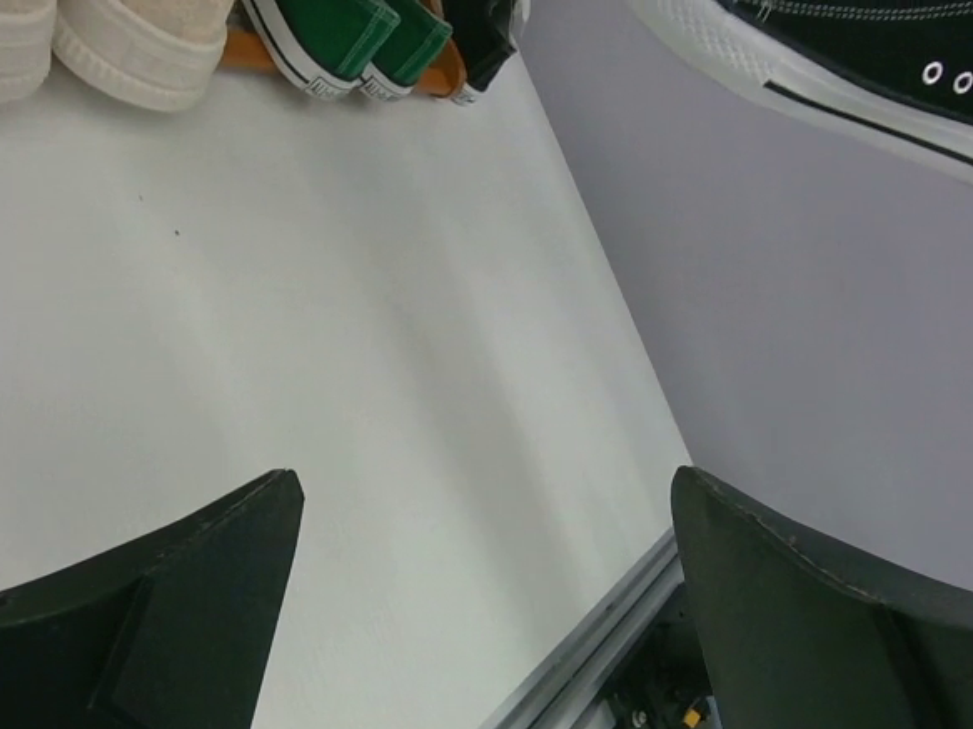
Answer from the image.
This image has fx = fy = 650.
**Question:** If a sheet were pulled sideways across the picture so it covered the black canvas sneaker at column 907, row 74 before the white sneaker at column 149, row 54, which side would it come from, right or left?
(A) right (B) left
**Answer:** A

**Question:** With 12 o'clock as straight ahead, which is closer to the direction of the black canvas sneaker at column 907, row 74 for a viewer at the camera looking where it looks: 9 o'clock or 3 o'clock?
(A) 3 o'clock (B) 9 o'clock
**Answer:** A

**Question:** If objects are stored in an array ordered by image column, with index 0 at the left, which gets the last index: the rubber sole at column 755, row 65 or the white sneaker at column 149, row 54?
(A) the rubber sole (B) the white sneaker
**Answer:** A

